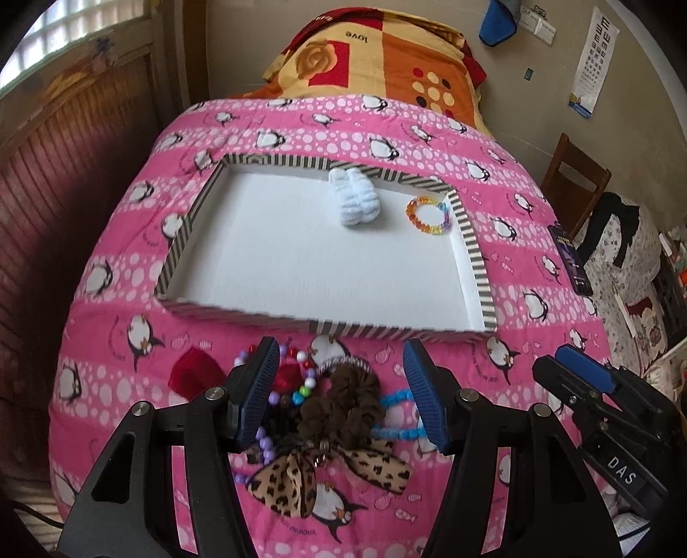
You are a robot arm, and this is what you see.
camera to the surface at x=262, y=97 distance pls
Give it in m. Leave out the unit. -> 0.512
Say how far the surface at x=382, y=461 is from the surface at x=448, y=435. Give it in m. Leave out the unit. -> 0.134
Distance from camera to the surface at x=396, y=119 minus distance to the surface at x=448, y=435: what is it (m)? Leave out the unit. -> 0.385
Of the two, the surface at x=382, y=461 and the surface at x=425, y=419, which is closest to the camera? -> surface at x=425, y=419
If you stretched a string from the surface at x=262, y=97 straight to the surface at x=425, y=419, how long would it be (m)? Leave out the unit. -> 0.694
